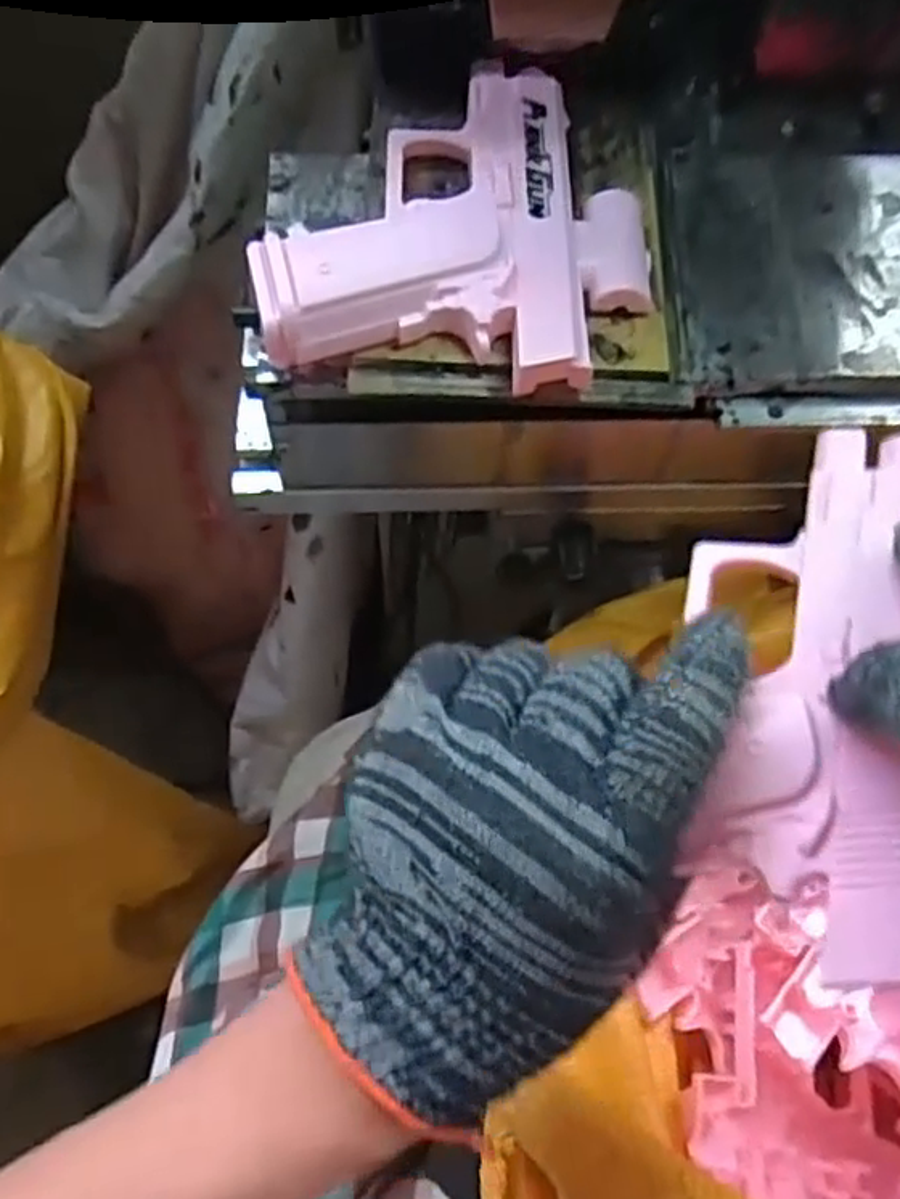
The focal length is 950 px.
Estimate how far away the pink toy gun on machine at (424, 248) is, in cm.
32.0
